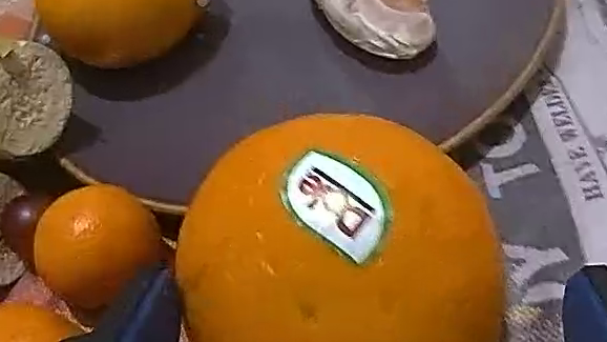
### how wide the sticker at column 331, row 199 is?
13 millimetres

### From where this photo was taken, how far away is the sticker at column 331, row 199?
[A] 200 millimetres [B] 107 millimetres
[B]

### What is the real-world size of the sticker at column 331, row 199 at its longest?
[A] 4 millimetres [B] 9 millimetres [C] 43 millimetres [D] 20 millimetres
[D]

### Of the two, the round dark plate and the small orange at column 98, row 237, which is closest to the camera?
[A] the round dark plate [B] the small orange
[B]

